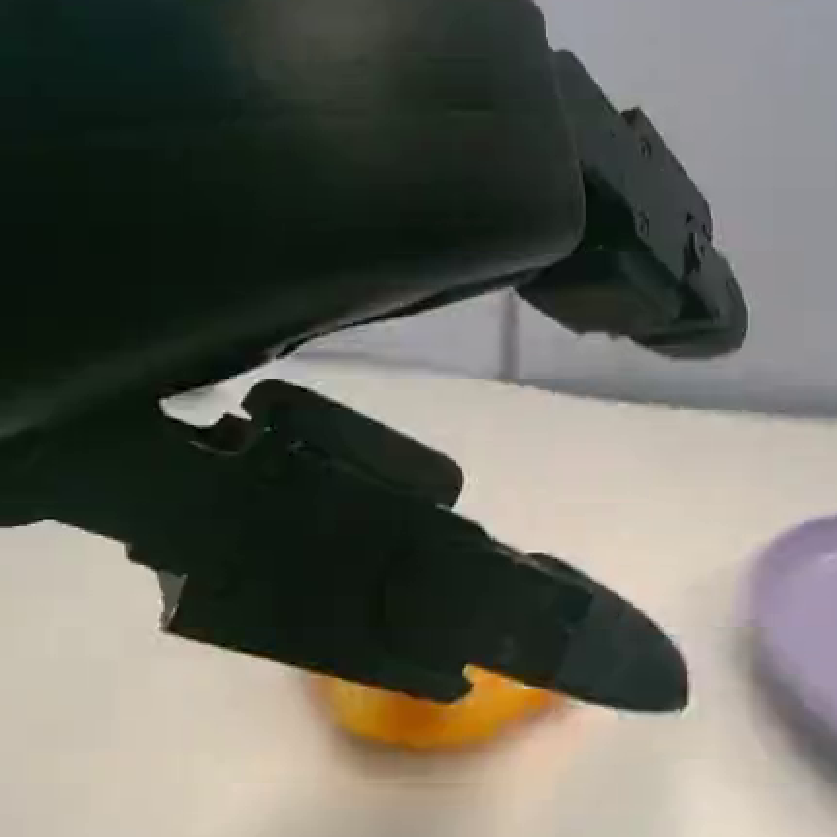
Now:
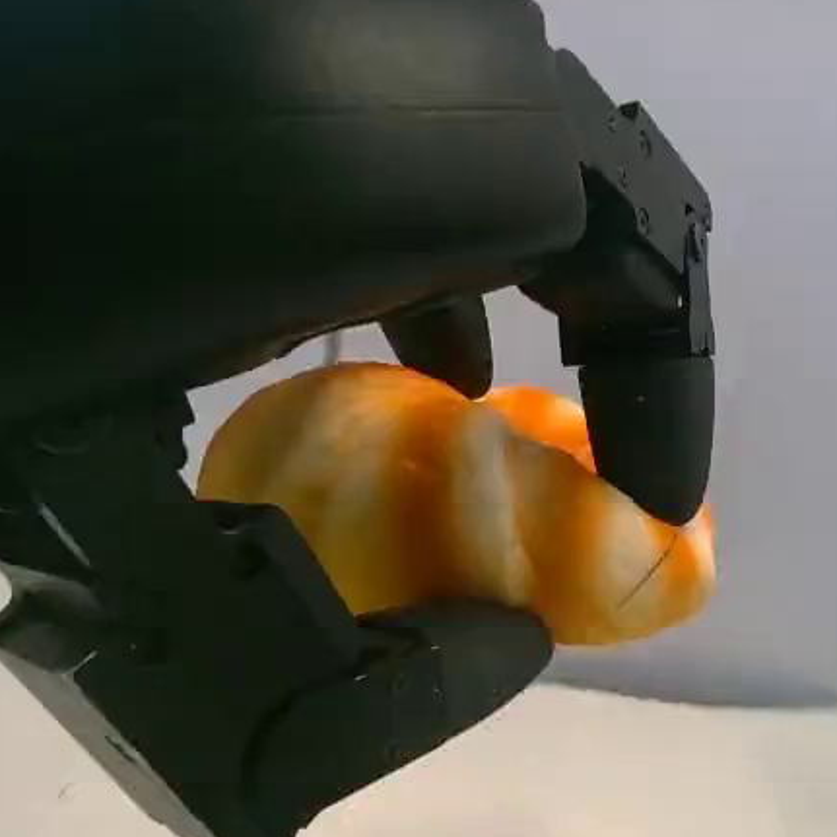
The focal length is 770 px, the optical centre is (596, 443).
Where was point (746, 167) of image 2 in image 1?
out of view
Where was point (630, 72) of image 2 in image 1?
out of view
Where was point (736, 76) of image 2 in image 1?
out of view
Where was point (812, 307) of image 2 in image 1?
out of view
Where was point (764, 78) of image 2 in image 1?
out of view
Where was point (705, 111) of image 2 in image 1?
out of view
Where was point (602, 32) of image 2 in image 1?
out of view
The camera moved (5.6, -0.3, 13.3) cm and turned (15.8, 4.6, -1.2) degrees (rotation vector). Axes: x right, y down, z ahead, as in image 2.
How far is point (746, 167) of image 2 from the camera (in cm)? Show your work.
Match in image 1: out of view, so can't triangulate
Estimated depth ≈ 41.1 cm
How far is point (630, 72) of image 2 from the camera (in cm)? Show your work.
Match in image 1: out of view, so can't triangulate
Estimated depth ≈ 40.0 cm
